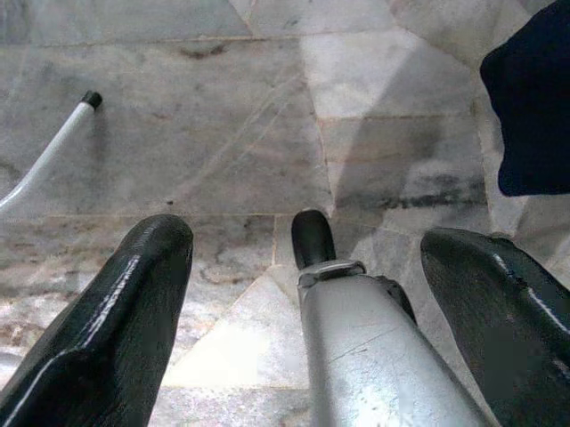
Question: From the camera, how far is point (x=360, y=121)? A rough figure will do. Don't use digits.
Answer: Sixty-four centimetres

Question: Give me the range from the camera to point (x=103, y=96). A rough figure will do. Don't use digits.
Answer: Sixty-five centimetres

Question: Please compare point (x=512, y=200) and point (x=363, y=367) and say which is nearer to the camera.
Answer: Point (x=363, y=367)

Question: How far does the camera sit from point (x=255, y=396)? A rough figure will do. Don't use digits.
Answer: Sixty-four centimetres

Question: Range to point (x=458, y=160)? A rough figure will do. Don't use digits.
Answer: Sixty-three centimetres

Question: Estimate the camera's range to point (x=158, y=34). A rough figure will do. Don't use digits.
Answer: Sixty-five centimetres

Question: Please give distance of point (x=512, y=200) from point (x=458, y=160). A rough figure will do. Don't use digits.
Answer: Twelve centimetres

